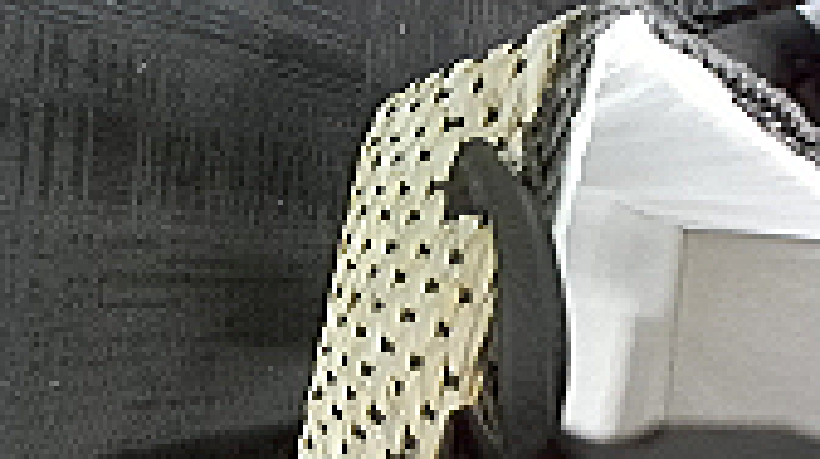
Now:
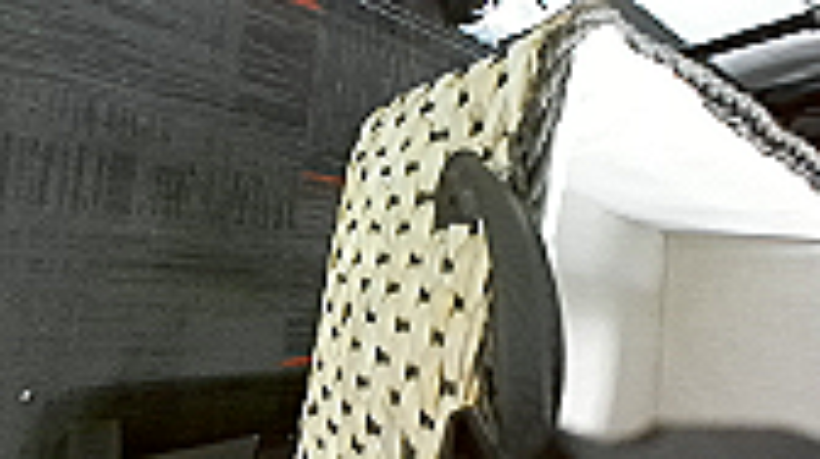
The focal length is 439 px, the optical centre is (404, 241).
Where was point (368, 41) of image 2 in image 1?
out of view
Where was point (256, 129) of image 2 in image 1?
[300, 83]
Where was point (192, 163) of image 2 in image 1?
[215, 130]
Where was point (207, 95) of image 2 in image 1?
[231, 32]
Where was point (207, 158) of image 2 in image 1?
[235, 123]
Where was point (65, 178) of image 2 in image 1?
[27, 153]
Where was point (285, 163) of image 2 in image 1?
[339, 131]
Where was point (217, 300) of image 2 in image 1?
[255, 323]
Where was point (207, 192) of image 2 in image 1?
[236, 172]
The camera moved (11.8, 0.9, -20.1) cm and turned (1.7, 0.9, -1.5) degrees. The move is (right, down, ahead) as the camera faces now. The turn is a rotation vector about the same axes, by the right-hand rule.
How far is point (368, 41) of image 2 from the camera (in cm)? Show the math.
Match in image 1: out of view, so can't triangulate
Depth ≈ 85.6 cm
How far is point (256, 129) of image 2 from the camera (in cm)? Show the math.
Match in image 1: (300, 83)
Lens distortion: small
With the camera's turn undone = (300, 83) rotated by (-1.7, -0.9, 1.5) degrees = (298, 94)
Parallax in x = 298 − 256 = 42 px
Pixels from centre = 298 − 404 = -106 px
Depth = (focal length × move right − pixels from centre × move ahead) / parallax = (439 × 11.8 − (-106) × (-20.1)) / 42 = (5180.2 − 2130.6) / 42 = 3049.6 / 42 = 72.6 cm
